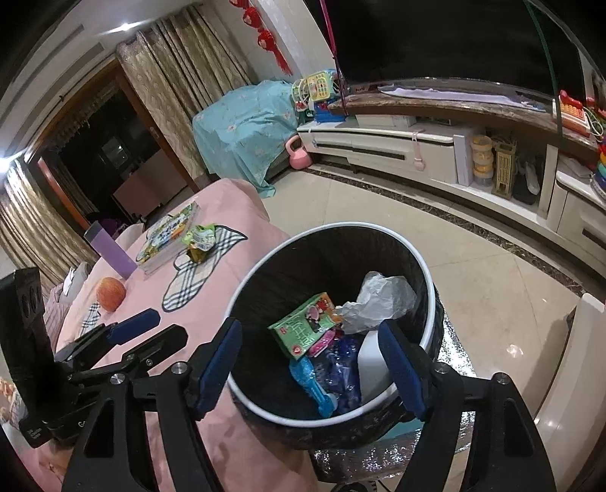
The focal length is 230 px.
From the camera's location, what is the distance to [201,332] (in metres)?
0.261

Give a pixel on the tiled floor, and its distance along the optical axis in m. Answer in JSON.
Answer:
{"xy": [436, 242], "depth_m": 0.779}

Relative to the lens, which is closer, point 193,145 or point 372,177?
point 372,177

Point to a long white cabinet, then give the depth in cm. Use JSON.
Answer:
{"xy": [398, 150], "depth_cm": 89.4}

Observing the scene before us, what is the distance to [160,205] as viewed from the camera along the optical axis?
128.95 inches

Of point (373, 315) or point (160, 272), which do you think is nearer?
point (373, 315)

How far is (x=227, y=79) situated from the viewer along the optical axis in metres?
1.812

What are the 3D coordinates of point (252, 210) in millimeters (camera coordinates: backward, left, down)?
(-475, 117, -105)

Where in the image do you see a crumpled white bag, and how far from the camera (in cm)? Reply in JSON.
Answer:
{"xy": [379, 299], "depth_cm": 21.5}

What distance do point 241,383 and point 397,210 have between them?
98.0 cm

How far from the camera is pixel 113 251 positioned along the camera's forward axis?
48.8cm

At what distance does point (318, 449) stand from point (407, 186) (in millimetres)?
1160

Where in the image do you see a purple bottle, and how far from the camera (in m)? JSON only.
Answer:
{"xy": [110, 250], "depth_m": 0.478}

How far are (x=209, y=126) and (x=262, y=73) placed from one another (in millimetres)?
828

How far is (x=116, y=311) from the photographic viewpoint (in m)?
0.442

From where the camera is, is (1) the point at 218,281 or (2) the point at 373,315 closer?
(2) the point at 373,315

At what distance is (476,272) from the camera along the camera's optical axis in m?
0.627

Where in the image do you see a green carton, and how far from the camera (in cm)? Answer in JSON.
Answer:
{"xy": [305, 327], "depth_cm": 26.6}

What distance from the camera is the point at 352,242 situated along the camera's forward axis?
0.821 ft

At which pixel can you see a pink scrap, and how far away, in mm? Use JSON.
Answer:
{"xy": [322, 343], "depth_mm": 260}

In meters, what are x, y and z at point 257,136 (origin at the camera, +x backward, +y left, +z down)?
(-1.437, 0.352, -0.862)

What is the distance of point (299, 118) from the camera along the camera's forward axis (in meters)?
1.478

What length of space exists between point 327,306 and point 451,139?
2.586 feet
